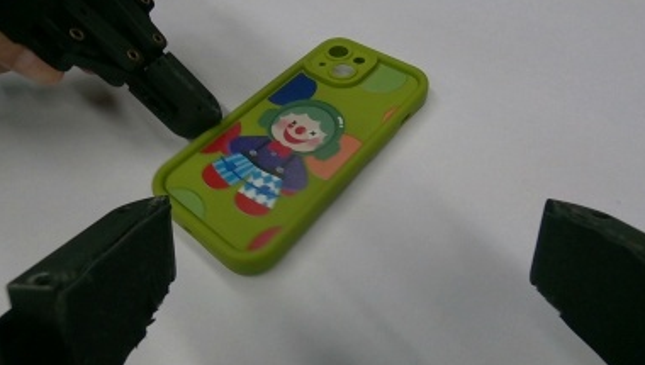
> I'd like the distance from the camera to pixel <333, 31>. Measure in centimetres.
About 26.2 cm
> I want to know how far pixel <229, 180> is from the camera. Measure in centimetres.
About 17.4 cm
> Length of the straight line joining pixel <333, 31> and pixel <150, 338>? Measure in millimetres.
About 220 mm
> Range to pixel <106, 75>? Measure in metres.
About 0.171 m
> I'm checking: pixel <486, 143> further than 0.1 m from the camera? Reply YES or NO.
YES
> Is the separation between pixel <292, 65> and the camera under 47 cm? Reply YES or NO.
YES
